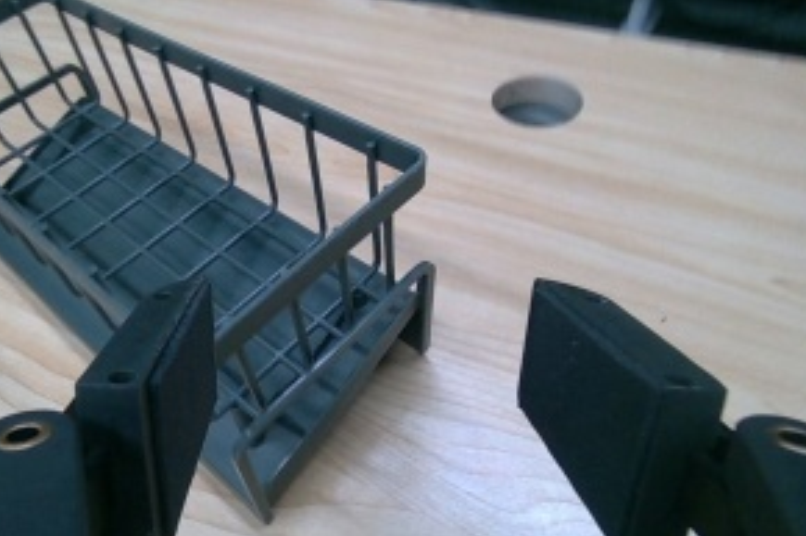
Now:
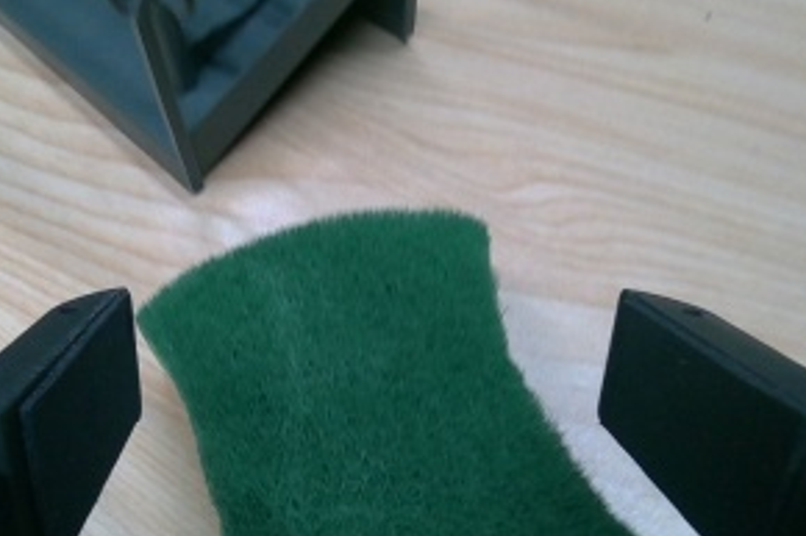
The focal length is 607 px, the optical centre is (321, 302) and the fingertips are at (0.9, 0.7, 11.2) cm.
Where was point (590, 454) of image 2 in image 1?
out of view
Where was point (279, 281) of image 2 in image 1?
out of view
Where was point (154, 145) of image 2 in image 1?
[229, 484]
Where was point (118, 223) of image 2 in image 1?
out of view
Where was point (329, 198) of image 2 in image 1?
[376, 523]
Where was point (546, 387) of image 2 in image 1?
out of view
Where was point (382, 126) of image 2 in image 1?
[412, 446]
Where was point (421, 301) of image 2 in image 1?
out of view
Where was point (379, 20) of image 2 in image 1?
[405, 338]
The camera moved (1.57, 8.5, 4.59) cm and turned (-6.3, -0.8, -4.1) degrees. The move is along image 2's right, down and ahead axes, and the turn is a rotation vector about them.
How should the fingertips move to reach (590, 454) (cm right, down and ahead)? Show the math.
Same point in image 1: out of view, so can't triangulate
Estimated depth ~ 12.8 cm
Right of the camera = (x - centre x) * depth / focal length = (590 - 321) * 12.8 / 607 = 5.7 cm
Down from the camera = (y - centre y) * depth / focal length = (454 - 302) * 12.8 / 607 = 3.2 cm
From the fingertips = (right, down, depth) - fingertips = (5.7, 3.2, 12.8) - (0.9, 0.7, 11.2) = (4.8, 2.5, 1.6) cm
Between the fingers? no
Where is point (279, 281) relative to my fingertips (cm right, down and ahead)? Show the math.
Same point in image 1: out of view, so can't triangulate
Estimated depth ~ 12.3 cm
Right of the camera = (x - centre x) * depth / focal length = (279 - 321) * 12.3 / 607 = -0.9 cm
Down from the camera = (y - centre y) * depth / focal length = (281 - 302) * 12.3 / 607 = -0.4 cm
From the fingertips = (right, down, depth) - fingertips = (-0.9, -0.4, 12.3) - (0.9, 0.7, 11.2) = (-1.8, -1.1, 1.1) cm
Between the fingers? maybe
